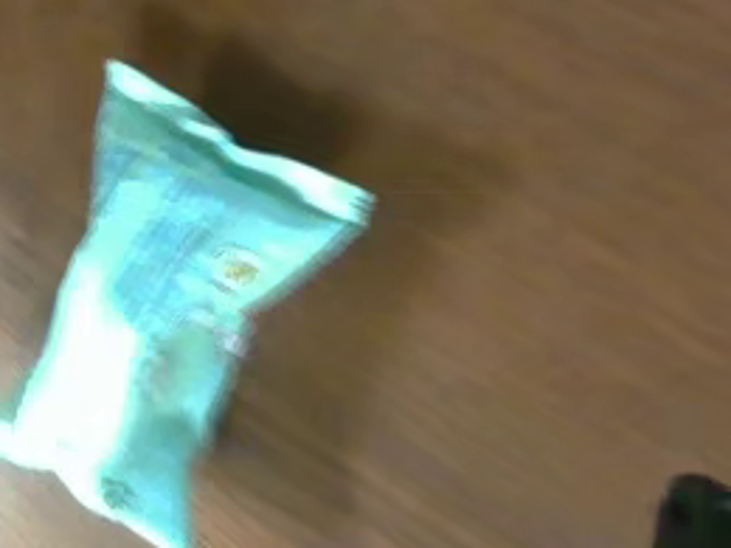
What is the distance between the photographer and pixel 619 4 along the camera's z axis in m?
0.235

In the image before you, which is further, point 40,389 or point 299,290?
point 299,290

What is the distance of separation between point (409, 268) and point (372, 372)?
3.1 cm

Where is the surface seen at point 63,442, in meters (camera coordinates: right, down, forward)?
(-0.080, 0.045, 0.238)

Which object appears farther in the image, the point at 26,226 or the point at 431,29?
the point at 26,226

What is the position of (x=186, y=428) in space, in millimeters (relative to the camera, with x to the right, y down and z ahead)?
(-50, 43, 254)

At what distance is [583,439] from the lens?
0.245 m

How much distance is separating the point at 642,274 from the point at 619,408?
0.111ft

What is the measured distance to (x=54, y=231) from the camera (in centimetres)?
28.9

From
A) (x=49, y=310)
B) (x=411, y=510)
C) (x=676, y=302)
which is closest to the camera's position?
(x=676, y=302)

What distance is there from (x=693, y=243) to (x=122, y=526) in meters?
0.185

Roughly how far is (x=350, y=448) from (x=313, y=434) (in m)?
0.011

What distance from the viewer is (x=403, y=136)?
0.831 ft

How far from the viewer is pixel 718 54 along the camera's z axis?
0.754ft

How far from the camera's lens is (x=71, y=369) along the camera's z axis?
0.236 m

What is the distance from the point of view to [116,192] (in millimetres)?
236

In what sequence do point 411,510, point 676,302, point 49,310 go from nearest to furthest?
point 676,302
point 411,510
point 49,310

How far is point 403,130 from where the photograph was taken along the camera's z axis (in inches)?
9.96

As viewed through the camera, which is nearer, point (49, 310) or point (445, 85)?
point (445, 85)

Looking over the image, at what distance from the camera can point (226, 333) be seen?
0.818 feet

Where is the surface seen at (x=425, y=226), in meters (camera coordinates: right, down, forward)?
(0.015, -0.013, 0.253)

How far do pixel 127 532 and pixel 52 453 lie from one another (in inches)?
2.24

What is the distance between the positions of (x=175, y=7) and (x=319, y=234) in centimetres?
9.6
